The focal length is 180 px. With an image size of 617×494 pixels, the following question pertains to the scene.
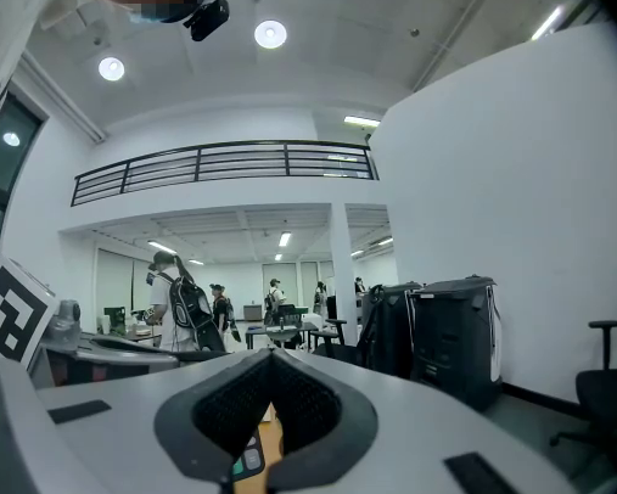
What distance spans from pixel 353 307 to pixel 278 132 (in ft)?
10.50

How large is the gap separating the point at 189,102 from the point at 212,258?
4.23m

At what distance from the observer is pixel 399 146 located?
240.5 cm

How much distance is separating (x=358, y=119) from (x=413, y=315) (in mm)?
5136

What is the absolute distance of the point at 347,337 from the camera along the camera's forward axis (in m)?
2.24

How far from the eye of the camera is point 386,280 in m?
5.61

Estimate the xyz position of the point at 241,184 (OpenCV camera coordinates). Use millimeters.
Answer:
(-914, -892, 2394)

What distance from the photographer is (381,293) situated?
1562mm

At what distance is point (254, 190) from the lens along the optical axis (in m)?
2.42

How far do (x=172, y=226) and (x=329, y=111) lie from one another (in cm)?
467.5

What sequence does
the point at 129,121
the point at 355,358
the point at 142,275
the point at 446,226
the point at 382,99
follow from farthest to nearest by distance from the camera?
the point at 142,275, the point at 382,99, the point at 129,121, the point at 446,226, the point at 355,358

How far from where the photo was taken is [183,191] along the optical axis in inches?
84.99

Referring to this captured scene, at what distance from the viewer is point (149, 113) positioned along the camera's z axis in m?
2.32

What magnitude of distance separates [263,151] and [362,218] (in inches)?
90.80

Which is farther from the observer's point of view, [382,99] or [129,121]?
[382,99]

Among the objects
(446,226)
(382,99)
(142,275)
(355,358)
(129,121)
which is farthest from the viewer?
(142,275)

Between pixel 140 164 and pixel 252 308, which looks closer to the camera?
pixel 140 164

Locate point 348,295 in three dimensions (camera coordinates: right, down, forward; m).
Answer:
(0.542, 0.631, 2.403)

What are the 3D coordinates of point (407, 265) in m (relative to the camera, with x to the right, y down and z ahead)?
(1.340, 0.242, 2.400)

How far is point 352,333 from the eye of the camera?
7.438 ft

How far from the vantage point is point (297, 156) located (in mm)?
2947

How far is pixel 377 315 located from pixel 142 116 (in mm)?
5079

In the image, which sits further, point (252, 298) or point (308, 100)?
point (252, 298)
